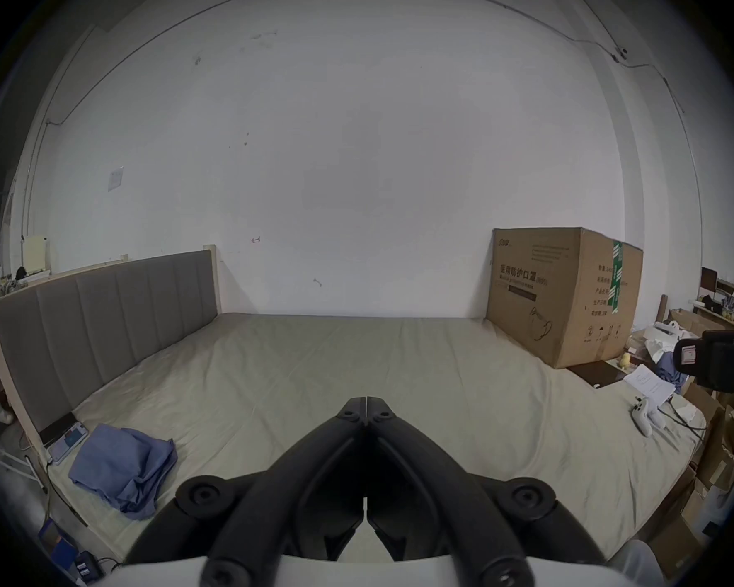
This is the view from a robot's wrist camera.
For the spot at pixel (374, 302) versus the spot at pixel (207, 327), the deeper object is the spot at pixel (374, 302).
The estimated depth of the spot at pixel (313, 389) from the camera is 0.564 metres.
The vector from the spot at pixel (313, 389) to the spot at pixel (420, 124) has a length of 1.257 metres.
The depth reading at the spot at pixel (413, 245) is 1.138 metres.
